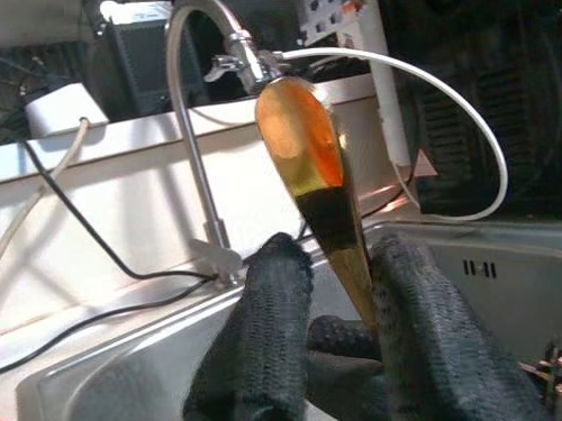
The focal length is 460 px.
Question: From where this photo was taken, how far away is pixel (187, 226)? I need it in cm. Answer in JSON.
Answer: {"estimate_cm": 64.7}

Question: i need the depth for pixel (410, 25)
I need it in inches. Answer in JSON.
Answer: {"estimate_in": 24.7}

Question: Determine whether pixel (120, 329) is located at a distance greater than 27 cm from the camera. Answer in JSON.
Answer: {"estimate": true}

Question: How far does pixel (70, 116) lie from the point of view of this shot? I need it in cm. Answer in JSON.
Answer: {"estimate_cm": 52.0}

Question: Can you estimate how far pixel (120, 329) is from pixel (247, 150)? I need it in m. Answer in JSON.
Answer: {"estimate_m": 0.305}

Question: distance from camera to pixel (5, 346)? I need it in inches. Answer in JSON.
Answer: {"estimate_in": 20.8}

